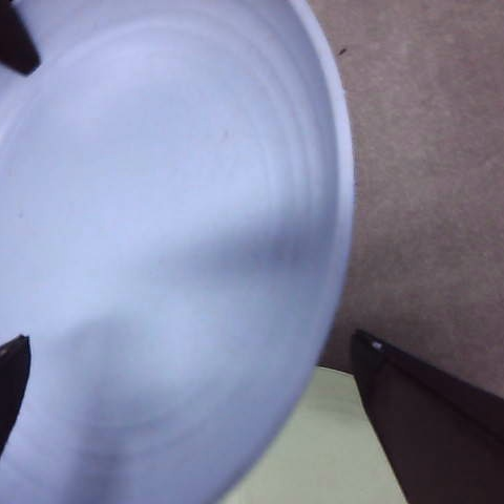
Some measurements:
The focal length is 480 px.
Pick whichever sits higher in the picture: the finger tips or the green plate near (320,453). The finger tips
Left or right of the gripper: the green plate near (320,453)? Right
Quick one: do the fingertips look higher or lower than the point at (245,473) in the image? Higher
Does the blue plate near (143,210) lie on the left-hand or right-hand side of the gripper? Left
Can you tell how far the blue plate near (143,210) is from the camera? 19.5 cm
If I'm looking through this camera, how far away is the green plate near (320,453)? 31.1 cm
